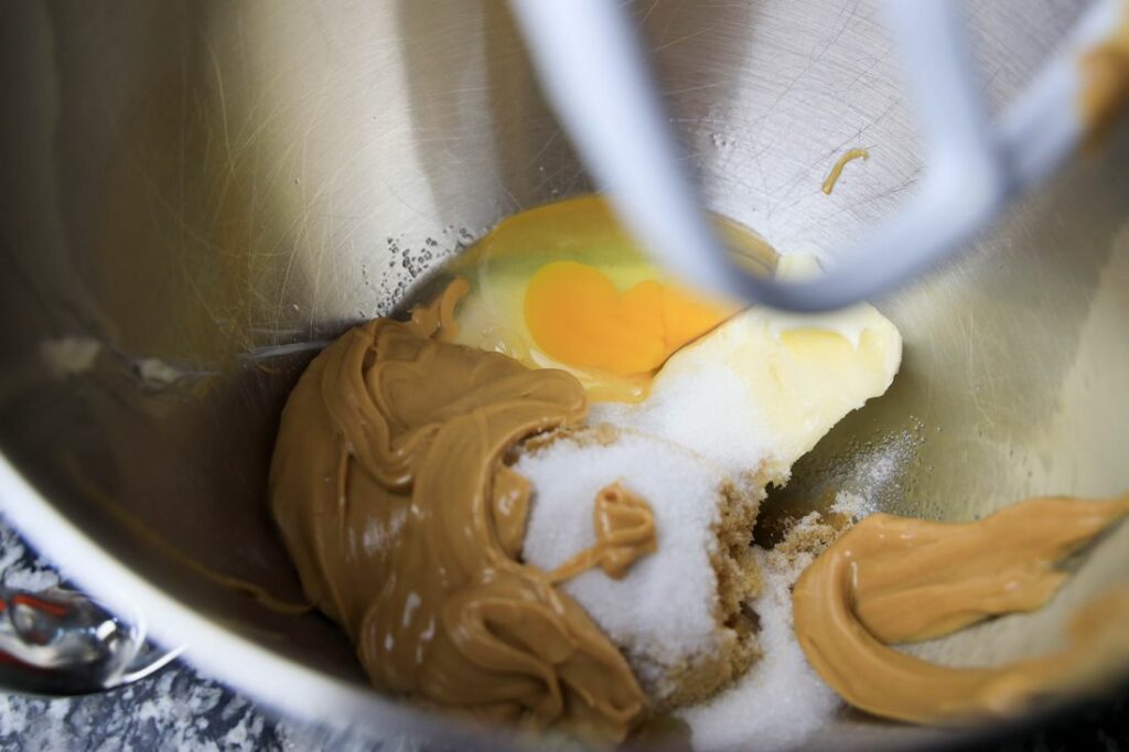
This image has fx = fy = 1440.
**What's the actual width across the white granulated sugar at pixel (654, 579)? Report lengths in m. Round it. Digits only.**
0.05

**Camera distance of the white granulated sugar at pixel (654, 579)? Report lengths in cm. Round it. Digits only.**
29

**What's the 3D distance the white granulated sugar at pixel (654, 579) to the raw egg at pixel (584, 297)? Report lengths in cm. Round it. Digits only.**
9

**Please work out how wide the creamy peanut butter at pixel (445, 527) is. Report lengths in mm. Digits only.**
68

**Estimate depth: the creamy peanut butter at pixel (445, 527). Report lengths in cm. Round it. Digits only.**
29

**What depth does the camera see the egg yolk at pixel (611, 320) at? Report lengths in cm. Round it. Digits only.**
36

